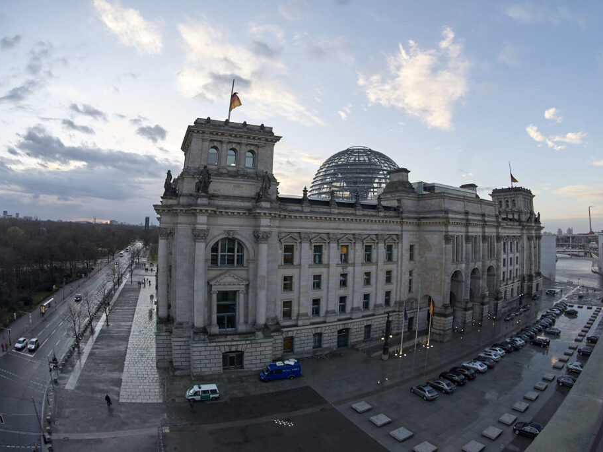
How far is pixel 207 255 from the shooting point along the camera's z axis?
116ft

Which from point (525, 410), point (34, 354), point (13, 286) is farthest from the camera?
point (13, 286)

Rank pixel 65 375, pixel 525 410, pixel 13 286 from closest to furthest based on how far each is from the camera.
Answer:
pixel 525 410
pixel 65 375
pixel 13 286

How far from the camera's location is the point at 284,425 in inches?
1066

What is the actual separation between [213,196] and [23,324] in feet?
154

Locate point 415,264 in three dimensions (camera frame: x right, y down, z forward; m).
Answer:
(18.13, 6.17, 52.16)

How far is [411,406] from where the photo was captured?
30.4 m

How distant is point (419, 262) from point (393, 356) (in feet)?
53.9

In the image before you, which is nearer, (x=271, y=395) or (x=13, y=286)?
(x=271, y=395)

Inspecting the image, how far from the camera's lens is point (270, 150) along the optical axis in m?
39.3

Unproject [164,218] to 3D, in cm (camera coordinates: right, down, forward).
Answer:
(-1539, -82, 3714)

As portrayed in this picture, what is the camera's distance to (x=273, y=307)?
38.2 meters

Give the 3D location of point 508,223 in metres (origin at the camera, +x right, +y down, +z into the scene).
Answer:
(44.93, -0.58, 71.42)

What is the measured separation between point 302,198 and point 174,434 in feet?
92.1

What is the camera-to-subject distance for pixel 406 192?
172 feet

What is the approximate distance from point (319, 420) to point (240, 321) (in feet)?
44.3

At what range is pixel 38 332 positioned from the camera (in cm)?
5132

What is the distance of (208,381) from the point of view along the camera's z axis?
33.6m

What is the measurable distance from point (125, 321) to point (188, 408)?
3436 centimetres

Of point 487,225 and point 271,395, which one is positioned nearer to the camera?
point 271,395

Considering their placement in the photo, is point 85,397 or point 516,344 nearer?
point 85,397

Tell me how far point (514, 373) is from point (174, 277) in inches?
1580

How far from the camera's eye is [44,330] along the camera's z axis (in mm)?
52164
